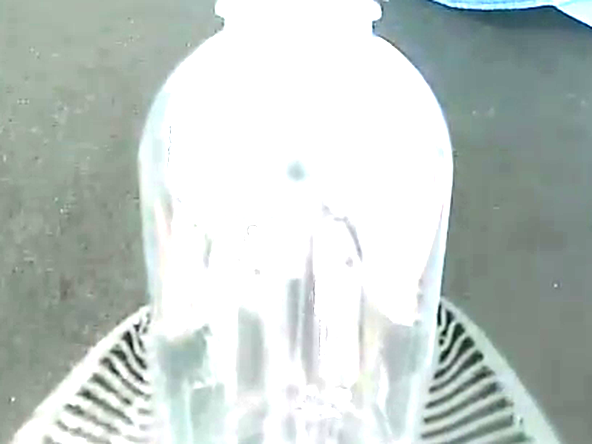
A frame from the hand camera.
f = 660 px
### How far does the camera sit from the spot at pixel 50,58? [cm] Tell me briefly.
That's 30.3 centimeters.

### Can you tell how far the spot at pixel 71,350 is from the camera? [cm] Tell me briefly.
Its depth is about 25.6 centimeters.

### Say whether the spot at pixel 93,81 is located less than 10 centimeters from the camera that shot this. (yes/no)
no

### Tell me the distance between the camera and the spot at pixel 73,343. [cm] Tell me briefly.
About 25.7 centimeters from the camera.

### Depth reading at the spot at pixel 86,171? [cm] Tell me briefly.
That's 28.0 centimeters.

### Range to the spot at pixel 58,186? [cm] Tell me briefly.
It's roughly 28.0 centimeters from the lens.

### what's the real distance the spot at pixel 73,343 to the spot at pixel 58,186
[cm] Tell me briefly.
About 6.7 centimeters.

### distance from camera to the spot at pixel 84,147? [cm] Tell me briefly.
It's roughly 28.4 centimeters from the lens.

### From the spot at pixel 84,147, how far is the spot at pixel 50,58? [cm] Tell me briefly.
My estimate is 5.2 centimeters.

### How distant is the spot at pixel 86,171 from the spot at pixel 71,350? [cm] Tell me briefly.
It's about 7.4 centimeters.

